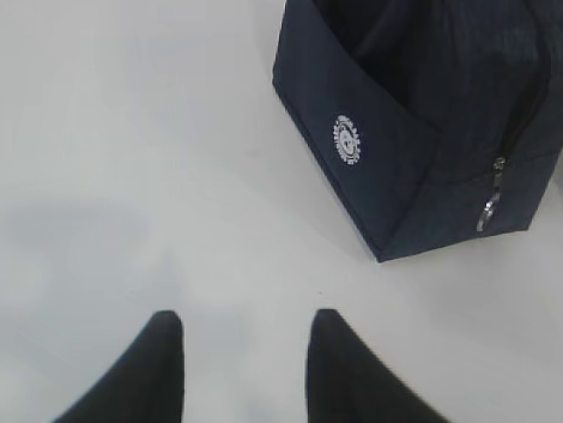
Operator: In gripper terms, how much left/right and up/down until the tool tip points at the bag seen at (442, 55)?
a: left by 4.1in / down by 1.2in
b: left by 4.1in / up by 1.2in
c: right by 4.1in / down by 1.2in
d: right by 4.1in / up by 1.2in
Robot: d
Operator: how much do we shift the wrist sideways to center the fingers on the small round white logo seen at (346, 136)
a: left by 2.9in
b: right by 2.9in
Robot: b
Operator: How far is it, along the gripper's heading, from the fingertips to the bag seen at (442, 55)?
a: 1.5in
b: 2.6in
c: 8.2in
d: 4.7in
Robot: c
Operator: Still short of the small round white logo seen at (346, 136) after the jaws advance 23in straight ahead?
a: Yes
b: No
Robot: b
